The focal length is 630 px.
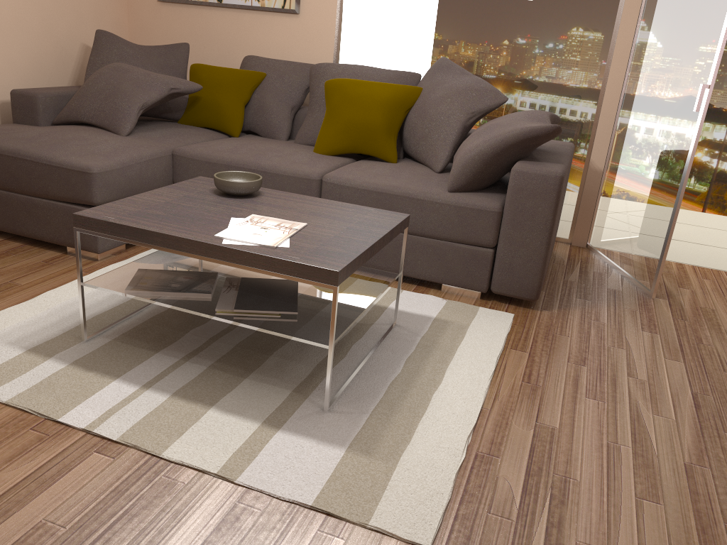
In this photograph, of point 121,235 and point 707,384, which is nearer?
point 121,235

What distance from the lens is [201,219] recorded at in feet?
8.18

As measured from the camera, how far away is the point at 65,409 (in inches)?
85.1

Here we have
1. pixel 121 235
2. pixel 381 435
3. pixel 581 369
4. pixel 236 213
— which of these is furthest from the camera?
pixel 581 369

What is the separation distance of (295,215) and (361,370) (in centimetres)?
71

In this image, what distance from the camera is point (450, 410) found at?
93.5 inches

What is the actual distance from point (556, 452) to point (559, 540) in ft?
1.43

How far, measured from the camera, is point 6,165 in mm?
3460

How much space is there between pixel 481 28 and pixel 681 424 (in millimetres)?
3047

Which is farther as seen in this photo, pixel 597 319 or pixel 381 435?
pixel 597 319

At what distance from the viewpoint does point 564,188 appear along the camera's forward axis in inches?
136

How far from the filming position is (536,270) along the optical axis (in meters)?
3.28

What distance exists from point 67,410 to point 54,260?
154cm

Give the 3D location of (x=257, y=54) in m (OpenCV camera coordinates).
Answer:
(-0.84, -1.73, 5.00)

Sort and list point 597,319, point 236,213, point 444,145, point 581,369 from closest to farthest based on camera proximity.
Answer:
point 236,213
point 581,369
point 597,319
point 444,145

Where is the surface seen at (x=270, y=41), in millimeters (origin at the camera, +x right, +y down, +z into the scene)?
(-725, -1809, 4930)

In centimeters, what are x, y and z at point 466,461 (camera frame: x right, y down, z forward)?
(35, 63, 211)

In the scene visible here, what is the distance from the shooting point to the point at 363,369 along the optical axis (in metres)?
2.61

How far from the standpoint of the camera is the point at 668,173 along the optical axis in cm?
363

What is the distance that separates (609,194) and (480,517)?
10.0ft

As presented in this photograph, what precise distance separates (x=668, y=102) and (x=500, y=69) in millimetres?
1205

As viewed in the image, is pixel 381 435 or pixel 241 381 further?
pixel 241 381

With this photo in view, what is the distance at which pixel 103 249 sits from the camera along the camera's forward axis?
136 inches
